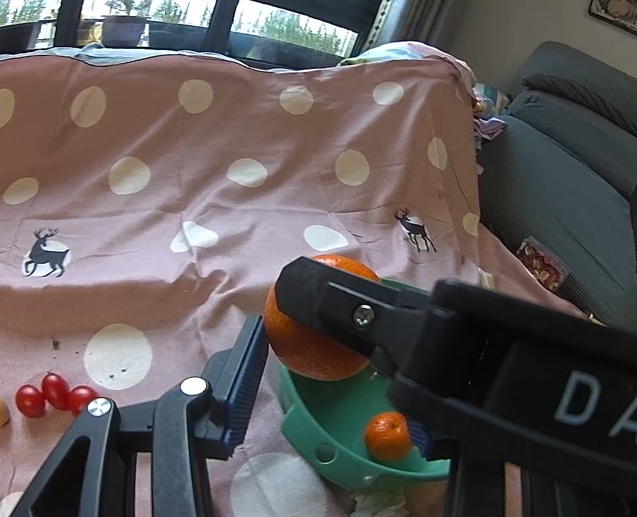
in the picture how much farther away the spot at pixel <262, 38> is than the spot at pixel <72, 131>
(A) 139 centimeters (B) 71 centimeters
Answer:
B
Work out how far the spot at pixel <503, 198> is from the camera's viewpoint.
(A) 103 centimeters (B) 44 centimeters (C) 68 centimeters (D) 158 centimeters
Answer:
C
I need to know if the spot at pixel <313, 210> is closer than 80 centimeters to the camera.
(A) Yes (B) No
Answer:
A
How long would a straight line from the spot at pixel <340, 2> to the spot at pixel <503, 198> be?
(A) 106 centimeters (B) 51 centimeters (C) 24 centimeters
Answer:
A
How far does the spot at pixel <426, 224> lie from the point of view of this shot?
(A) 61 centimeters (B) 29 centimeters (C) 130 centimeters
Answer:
A
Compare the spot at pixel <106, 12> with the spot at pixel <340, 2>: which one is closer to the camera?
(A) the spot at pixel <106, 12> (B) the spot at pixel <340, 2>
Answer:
A
